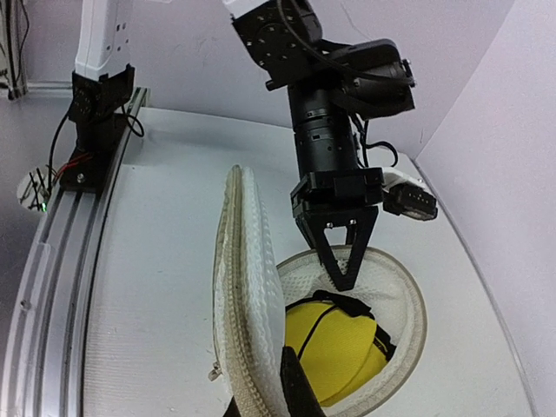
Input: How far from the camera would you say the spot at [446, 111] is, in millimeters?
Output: Approx. 725 mm.
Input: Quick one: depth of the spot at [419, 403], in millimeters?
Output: Approx. 312 mm.
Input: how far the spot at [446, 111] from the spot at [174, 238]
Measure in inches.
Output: Approx. 30.9 in.
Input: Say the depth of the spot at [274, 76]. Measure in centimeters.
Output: Approx. 24.3 cm.
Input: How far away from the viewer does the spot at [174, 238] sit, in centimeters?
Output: Approx. 38.3 cm.
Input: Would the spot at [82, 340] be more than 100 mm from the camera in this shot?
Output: Yes.
